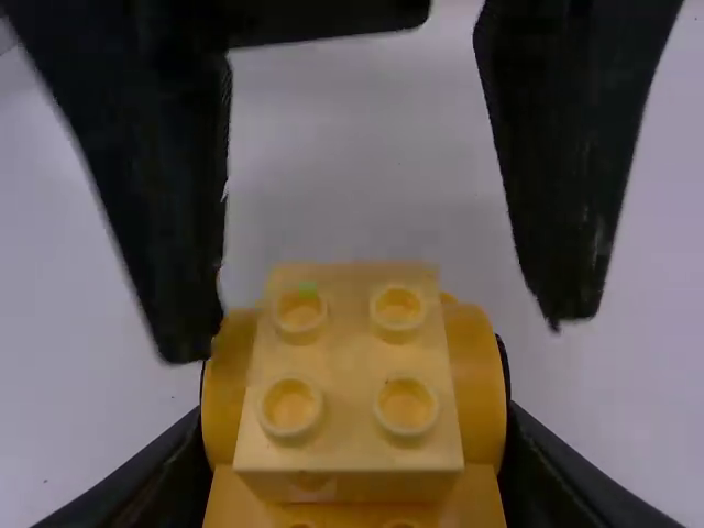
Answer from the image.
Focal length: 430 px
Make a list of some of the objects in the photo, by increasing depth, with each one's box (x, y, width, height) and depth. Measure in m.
1. yellow toy vehicle: [202, 263, 305, 265], 0.068 m
2. yellow toy brick: [232, 264, 232, 239], 0.068 m

